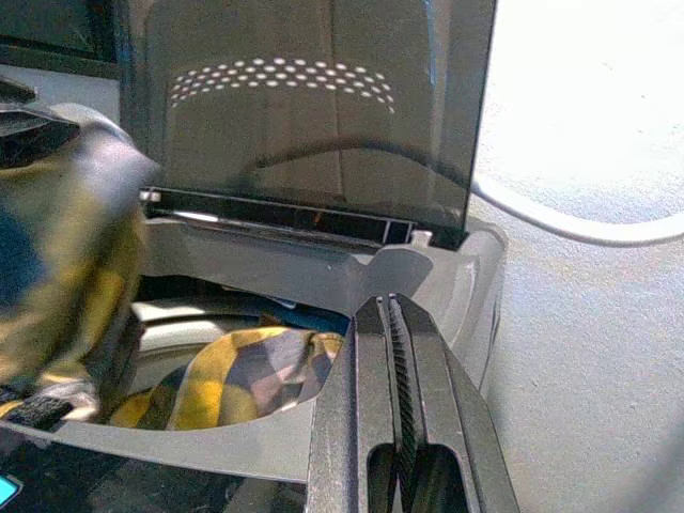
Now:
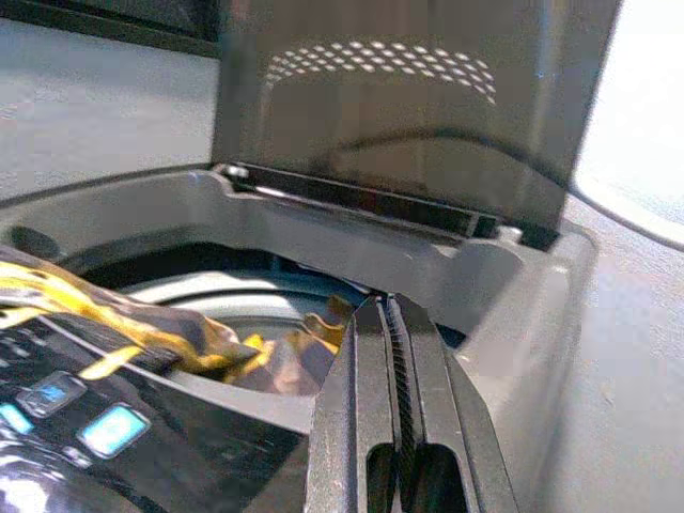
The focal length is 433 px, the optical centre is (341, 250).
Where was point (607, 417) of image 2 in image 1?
[534, 398]
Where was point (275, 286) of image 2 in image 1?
[201, 312]
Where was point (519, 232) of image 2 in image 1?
[430, 234]
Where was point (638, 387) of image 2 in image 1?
[557, 366]
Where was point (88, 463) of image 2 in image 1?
out of view
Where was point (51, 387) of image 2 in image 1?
out of view
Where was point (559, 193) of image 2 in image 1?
[462, 194]
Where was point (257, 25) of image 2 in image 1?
[156, 45]
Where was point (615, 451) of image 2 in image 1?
[544, 429]
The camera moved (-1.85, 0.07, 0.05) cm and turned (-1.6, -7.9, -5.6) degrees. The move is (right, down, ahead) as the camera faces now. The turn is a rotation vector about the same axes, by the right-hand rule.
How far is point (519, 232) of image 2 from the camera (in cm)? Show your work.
Same point in image 1: (430, 234)
Lens distortion: small
Without the rotation = (430, 234) rotated by (1.6, 7.9, 5.6) degrees = (496, 233)
Shift in x = 496 - 519 = -23 px
Pixels from centre = 496 - 341 = 155 px
Depth = (focal length × move right - pixels from centre × move ahead) / shift = (433 × (-1.85) - 155 × 0.05) / (-23) = (-801.05 - 7.75) / (-23) = -808.8 / (-23) = 35.2 cm
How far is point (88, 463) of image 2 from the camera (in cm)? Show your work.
Same point in image 1: out of view, so can't triangulate
Estimated depth ≈ 13.6 cm
